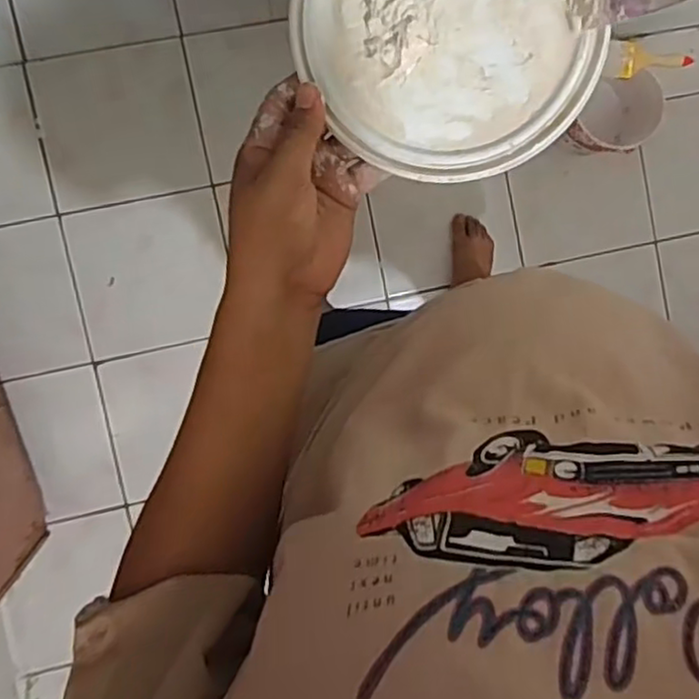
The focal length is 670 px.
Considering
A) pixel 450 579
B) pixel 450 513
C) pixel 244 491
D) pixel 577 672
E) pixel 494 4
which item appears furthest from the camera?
pixel 244 491

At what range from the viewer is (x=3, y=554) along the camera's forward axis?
1.31 m

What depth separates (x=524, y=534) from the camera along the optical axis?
0.899 feet

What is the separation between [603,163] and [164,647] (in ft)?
4.33

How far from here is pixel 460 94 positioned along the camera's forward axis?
0.37 m

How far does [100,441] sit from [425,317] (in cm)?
123.4

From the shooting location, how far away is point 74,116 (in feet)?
4.36

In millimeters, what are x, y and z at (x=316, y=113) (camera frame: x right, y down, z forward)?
(-19, -138, 377)

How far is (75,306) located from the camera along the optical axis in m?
1.43

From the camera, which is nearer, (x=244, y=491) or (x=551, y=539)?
(x=551, y=539)

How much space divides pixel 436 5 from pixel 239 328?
0.713ft

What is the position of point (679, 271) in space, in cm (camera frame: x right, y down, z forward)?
(74.4, -17.7, 145.8)

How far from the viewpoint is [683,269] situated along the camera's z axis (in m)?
1.46

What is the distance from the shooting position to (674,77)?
1361mm

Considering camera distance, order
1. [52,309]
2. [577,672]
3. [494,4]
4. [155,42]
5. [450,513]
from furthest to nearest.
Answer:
[52,309], [155,42], [494,4], [450,513], [577,672]

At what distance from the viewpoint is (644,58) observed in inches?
44.72

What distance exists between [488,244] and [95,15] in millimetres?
927

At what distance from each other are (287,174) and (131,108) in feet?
3.65

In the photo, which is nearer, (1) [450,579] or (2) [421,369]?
(1) [450,579]

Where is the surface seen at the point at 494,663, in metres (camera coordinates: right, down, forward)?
(0.049, 0.100, 0.241)

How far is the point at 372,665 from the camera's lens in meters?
0.25

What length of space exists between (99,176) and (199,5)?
404mm

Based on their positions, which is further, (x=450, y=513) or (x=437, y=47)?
(x=437, y=47)
